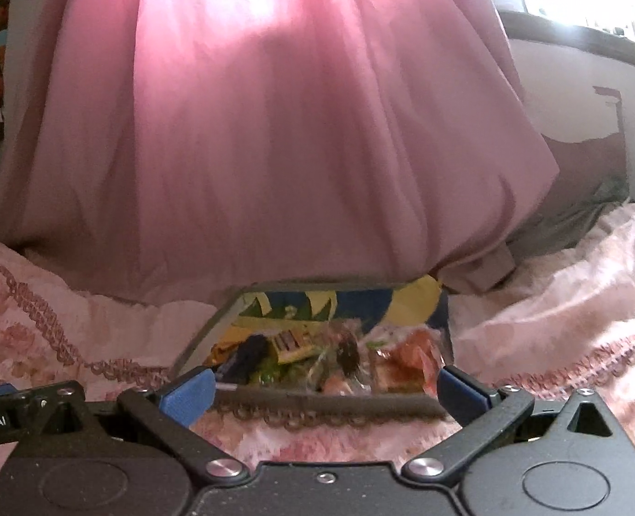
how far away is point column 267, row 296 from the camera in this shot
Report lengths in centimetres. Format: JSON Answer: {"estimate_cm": 60.3}
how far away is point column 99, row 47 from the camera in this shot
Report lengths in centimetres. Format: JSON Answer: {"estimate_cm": 62.7}
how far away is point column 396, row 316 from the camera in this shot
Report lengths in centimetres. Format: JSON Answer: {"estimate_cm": 50.7}
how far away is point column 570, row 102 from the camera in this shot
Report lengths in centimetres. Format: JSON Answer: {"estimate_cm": 56.5}
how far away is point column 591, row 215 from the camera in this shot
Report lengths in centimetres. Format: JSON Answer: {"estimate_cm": 55.1}
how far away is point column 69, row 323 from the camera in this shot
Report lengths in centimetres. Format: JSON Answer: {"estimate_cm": 51.2}
